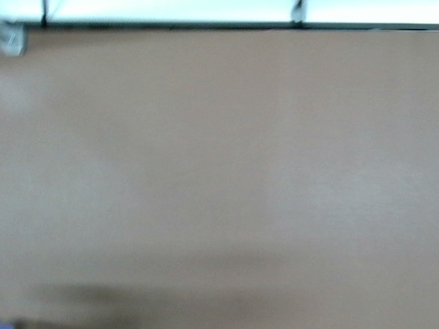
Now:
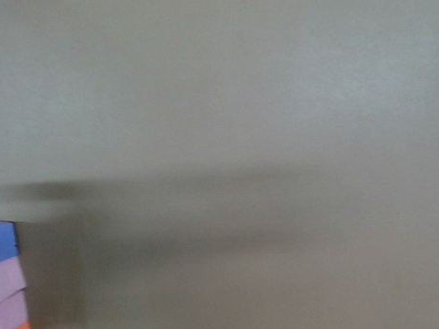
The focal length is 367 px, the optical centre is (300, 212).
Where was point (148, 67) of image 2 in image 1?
[208, 199]
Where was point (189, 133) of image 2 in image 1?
[238, 262]
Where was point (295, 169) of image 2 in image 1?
[340, 304]
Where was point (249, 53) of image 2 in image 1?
[304, 193]
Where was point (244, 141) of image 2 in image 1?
[292, 274]
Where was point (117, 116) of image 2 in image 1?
[170, 241]
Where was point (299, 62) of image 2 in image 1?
[351, 204]
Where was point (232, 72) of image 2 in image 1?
[287, 208]
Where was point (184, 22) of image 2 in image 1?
[247, 162]
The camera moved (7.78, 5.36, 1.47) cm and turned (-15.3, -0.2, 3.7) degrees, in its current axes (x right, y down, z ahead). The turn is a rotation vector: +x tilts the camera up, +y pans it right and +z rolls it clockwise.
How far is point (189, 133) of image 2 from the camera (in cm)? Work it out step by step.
In image 1: (238, 262)
Lens distortion: small
Corrected for the turn = (238, 262) rotated by (15.3, 0.2, -3.7) degrees = (240, 167)
Disparity in x = 240 - 189 = 51 px
Pixels from centre = 240 - 300 = -60 px
Depth = (focal length * move right - pixels from centre * move ahead) / disparity = (367 * 7.78 - (-60) * 1.47) / 51 = (2855.26 - (-88.2)) / 51 = 2943.46 / 51 = 57.7 cm
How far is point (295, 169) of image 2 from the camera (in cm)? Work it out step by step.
In image 1: (340, 304)
Lens distortion: small
Corrected for the turn = (340, 304) rotated by (15.3, 0.2, -3.7) degrees = (343, 202)
Disparity in x = 343 - 295 = 48 px
Pixels from centre = 343 - 300 = 43 px
Depth = (focal length * move right - pixels from centre * move ahead) / disparity = (367 * 7.78 - 43 * 1.47) / 48 = (2855.26 - 63.21) / 48 = 2792.05 / 48 = 58.2 cm
